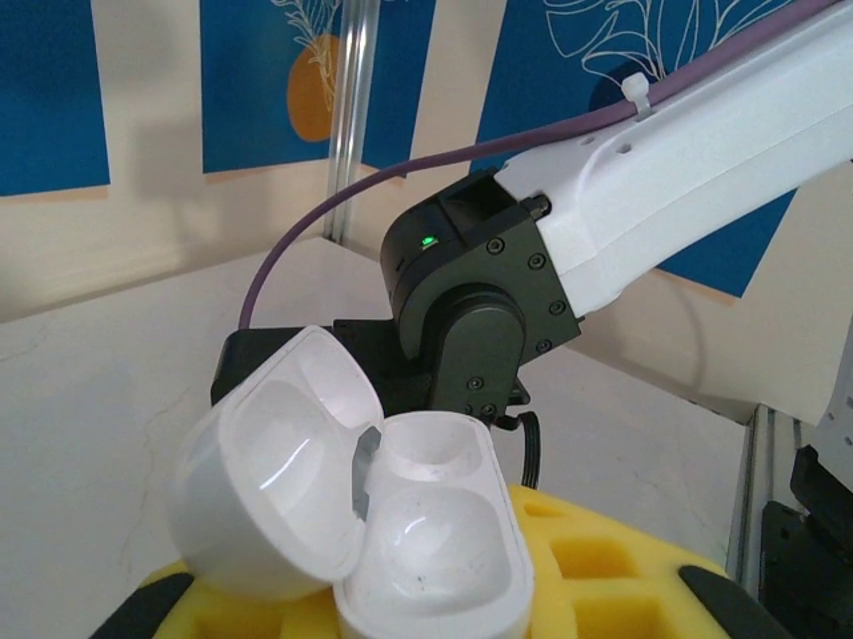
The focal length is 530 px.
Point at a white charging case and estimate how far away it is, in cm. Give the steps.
Position in the image: (300, 493)
Opposite edges: (203, 419), (530, 612)
Size in the image = √((530 - 203)² + (612 - 419)²) = 380 px
Actual size ≈ 3.8 cm
Distance = focal length · actual size / size in the image = 530 · 3.8 / 380 = 5.3 cm
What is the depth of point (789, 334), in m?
0.649
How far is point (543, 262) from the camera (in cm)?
19.0
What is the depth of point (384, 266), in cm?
23.0
